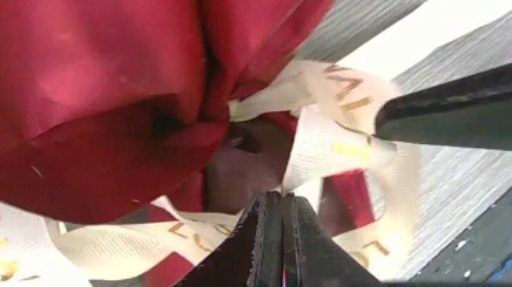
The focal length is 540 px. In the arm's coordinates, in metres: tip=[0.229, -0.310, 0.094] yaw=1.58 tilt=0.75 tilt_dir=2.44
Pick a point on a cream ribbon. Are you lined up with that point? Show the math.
Cream ribbon: pixel (11, 250)
Where the gripper would land if lowered vertically: (243, 175)
Error right in the picture ≈ -0.064 m
Error up in the picture ≈ -0.030 m
Picture right, in the arm's axes = (cos(yaw), sin(yaw)) = (cos(1.58), sin(1.58)) = (-0.009, 1.000)
Picture up, in the arm's axes = (-sin(yaw), cos(yaw)) = (-1.000, -0.009)
Move = error right × picture right + error up × picture up = -0.064 × (-0.009, 1.000) + (-0.030) × (-1.000, -0.009) = (0.031, -0.064) m
Goal = tip + move = (0.229, -0.310) + (0.031, -0.064) = (0.260, -0.374) m
Distance to move = √(0.031² + (-0.064)²) = 0.071 m
Lined up (within 0.02 m)? 0.071 ≥ 0.02, so no
